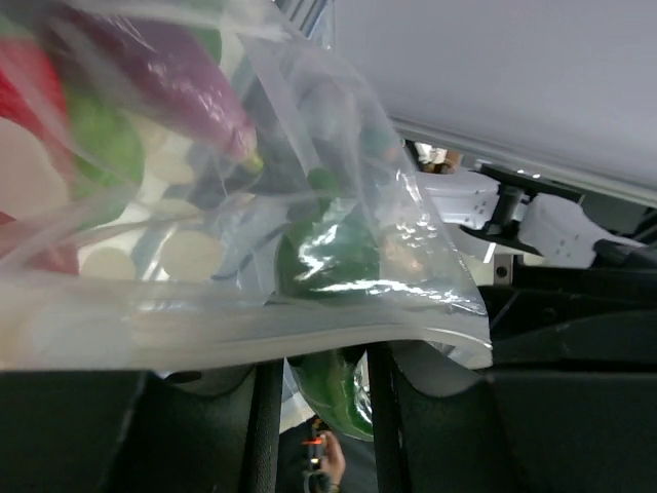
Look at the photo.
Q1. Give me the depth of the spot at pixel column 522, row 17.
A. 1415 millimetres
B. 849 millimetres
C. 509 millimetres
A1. C. 509 millimetres

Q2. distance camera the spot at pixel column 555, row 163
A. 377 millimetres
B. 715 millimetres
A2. B. 715 millimetres

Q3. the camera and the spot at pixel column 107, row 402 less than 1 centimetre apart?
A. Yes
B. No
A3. B. No

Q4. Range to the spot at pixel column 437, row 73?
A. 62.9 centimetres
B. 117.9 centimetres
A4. A. 62.9 centimetres

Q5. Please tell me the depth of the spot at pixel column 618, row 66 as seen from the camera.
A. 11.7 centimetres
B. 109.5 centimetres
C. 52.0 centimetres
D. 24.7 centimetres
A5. C. 52.0 centimetres

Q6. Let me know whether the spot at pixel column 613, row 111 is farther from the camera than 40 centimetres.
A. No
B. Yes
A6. B. Yes

